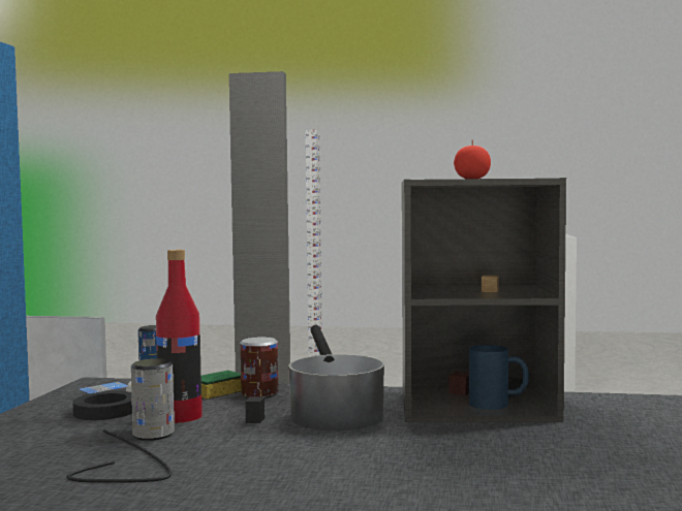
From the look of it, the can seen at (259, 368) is 1.43 meters from the camera.
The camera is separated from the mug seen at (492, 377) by 1.30 meters.
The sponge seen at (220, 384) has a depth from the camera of 1.46 meters.
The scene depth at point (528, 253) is 1.43 meters.
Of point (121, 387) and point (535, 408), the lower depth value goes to point (535, 408).
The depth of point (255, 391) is 1.44 meters.
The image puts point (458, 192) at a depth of 1.43 meters.
